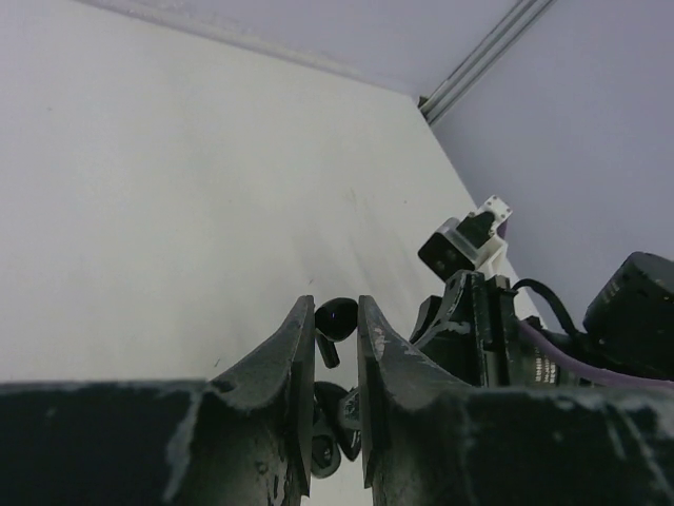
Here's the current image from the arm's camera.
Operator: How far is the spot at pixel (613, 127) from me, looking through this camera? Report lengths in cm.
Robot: About 59 centimetres
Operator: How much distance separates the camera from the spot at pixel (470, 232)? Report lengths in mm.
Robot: About 300 millimetres
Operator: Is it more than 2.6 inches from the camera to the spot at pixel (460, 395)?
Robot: No
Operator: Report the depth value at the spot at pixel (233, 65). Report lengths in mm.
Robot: About 504 millimetres
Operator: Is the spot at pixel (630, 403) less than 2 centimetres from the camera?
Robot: No
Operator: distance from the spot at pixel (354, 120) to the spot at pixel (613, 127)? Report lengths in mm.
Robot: About 375 millimetres
